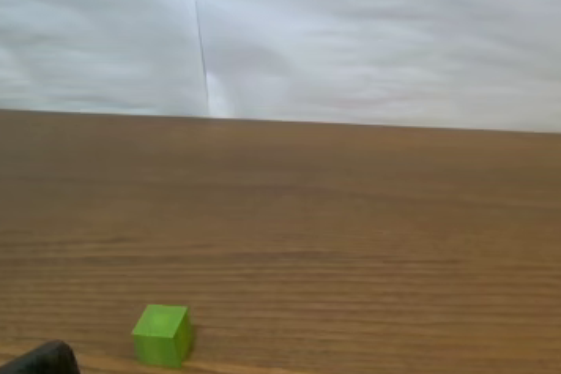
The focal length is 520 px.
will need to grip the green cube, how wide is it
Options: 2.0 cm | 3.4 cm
3.4 cm
